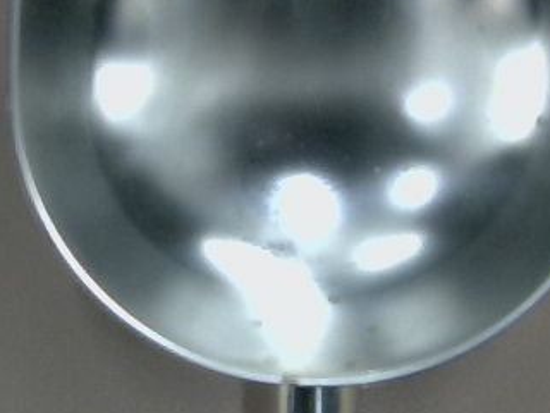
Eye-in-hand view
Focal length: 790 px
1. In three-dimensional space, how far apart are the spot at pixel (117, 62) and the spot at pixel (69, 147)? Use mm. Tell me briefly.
Going straight from the spot at pixel (117, 62) to the spot at pixel (69, 147) covers 19 millimeters.
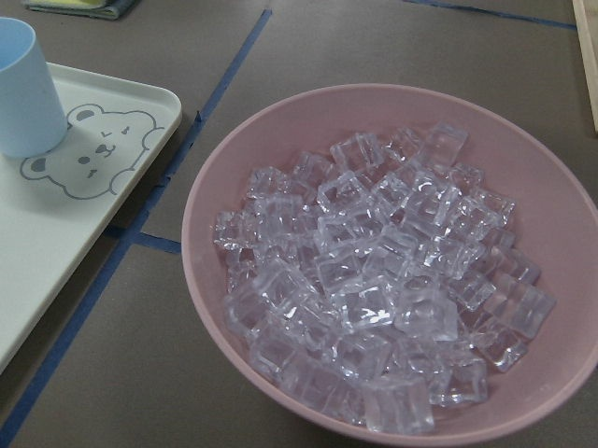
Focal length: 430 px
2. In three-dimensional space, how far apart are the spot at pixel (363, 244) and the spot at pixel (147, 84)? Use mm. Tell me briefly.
Going straight from the spot at pixel (363, 244) to the spot at pixel (147, 84) covers 267 millimeters.
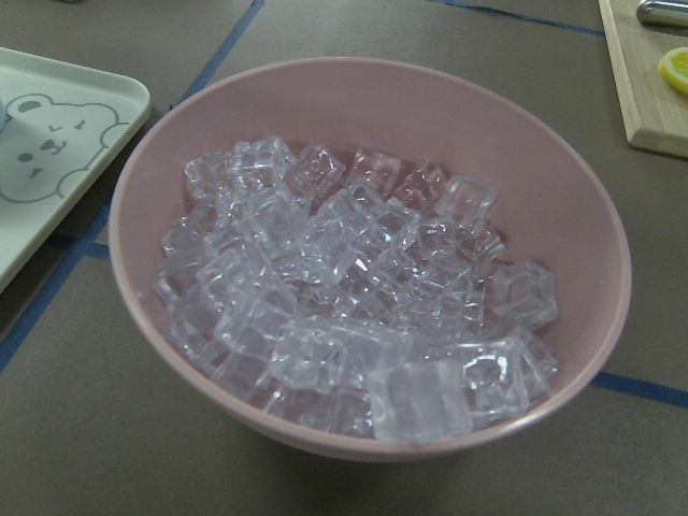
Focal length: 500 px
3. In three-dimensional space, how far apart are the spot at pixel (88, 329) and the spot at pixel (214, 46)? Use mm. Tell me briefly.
Going straight from the spot at pixel (88, 329) to the spot at pixel (214, 46) covers 277 millimeters.
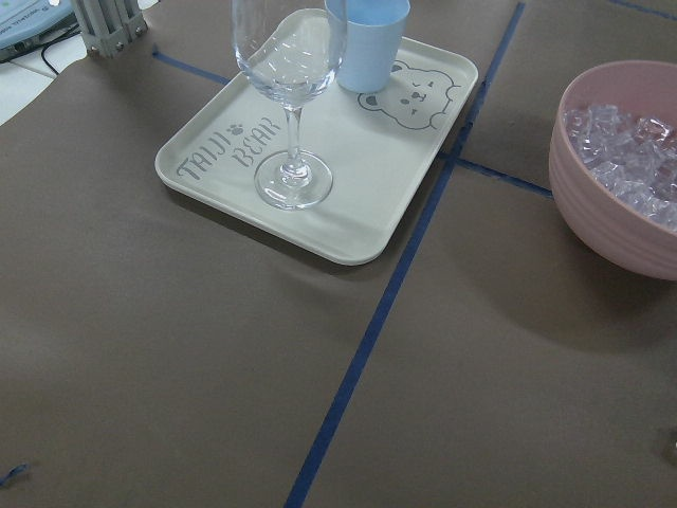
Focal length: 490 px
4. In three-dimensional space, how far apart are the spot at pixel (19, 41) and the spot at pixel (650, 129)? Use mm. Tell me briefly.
Going straight from the spot at pixel (19, 41) to the spot at pixel (650, 129) covers 776 millimeters.
